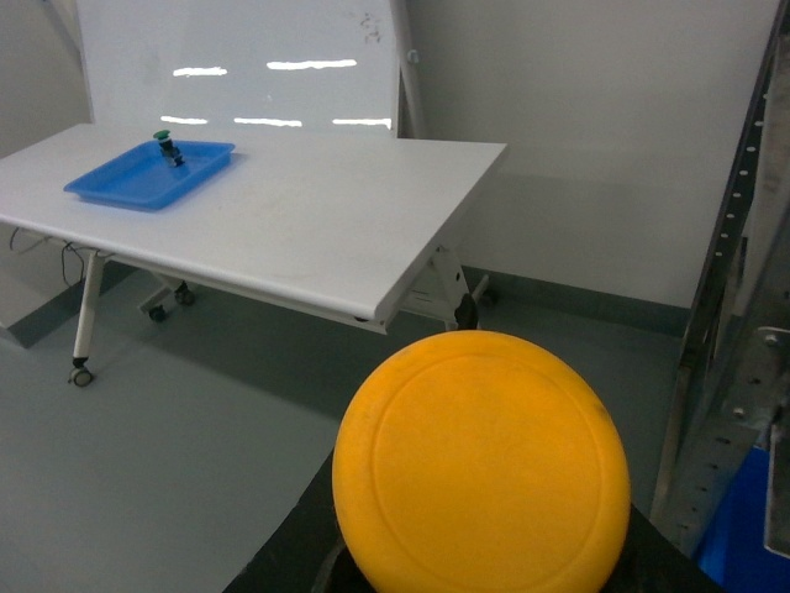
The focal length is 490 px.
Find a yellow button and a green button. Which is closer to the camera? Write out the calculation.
Yellow button: pixel (482, 465), depth ≈ 6.5 cm
Green button: pixel (162, 142), depth ≈ 108.1 cm
Comparison: 6.5 < 108.1
Closer to the camera: yellow button
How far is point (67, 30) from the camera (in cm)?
148.3
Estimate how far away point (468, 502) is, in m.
0.063
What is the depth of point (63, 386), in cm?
175.0
